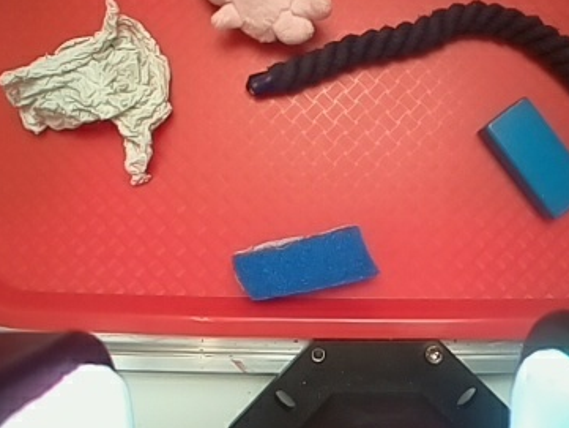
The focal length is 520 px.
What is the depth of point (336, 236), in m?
0.298
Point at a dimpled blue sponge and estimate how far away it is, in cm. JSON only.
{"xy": [306, 264], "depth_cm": 29.8}
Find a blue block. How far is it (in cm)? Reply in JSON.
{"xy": [535, 157], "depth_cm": 30.8}
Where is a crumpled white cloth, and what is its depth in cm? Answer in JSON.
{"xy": [87, 84], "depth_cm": 31.7}
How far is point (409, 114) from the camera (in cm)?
32.6
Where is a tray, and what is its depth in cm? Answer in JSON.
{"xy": [372, 153], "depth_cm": 32.5}
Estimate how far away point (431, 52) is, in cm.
32.9
